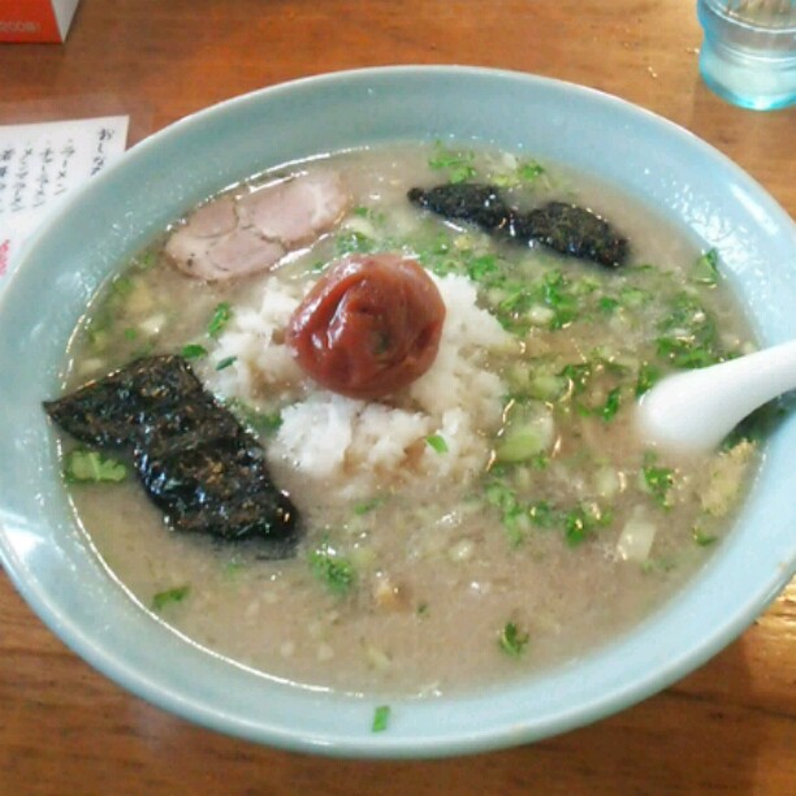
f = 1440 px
Let me know the length of the chopped green onion seen at (92, 467).
-> 0.016 m.
The length of the sliced pork is what?
A) 0.025 m B) 0.055 m
-> B
Estimate the distance from the camera to the nori seaweed sheet seen at (185, 451).
A) 0.235 m B) 0.157 m C) 0.354 m D) 0.104 m
-> C
Which has the larger depth value, the sliced pork or the chopped green onion seen at (92, 467)?
A) the sliced pork B) the chopped green onion
-> A
Straight-line distance, the chopped green onion seen at (92, 467) to the nori seaweed sheet seen at (185, 451)?
-> 0.025 m.
